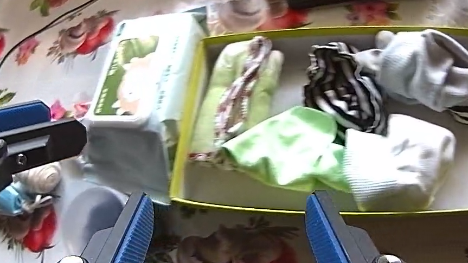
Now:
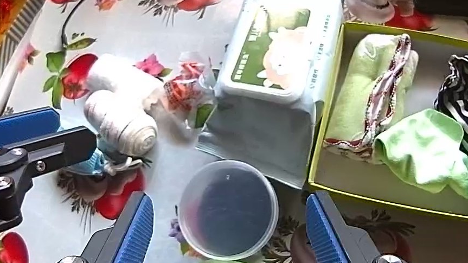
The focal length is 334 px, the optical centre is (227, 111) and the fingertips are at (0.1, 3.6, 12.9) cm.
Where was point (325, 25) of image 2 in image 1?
[174, 46]
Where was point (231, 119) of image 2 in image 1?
[106, 148]
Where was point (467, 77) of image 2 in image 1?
[336, 64]
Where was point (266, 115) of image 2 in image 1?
[128, 140]
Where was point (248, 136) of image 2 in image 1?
[120, 162]
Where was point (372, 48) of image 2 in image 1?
[229, 58]
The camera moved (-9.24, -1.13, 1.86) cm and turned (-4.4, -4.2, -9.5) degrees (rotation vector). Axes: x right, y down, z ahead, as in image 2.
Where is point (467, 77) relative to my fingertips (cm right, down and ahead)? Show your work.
In image 1: (336, 64)
Lens distortion: too large to triangulate
Depth ≈ 23.1 cm
Right of the camera ≈ 20.6 cm
Down from the camera ≈ -3.0 cm
Offset = (right, down, depth) − fingertips = (20.6, -3.0, 23.1) − (0.1, 3.6, 12.9) = (20.5, -6.6, 10.2) cm
Would the fingertips close on that exact spot? no
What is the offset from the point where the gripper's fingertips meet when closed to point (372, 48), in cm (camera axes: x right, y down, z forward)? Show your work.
In image 1: (229, 58)
Lens distortion: too large to triangulate
Depth ≈ 26.3 cm
Right of the camera ≈ 12.5 cm
Down from the camera ≈ -5.4 cm
Offset = (right, down, depth) − fingertips = (12.5, -5.4, 26.3) − (0.1, 3.6, 12.9) = (12.4, -9.0, 13.4) cm
Would the fingertips close on that exact spot? no
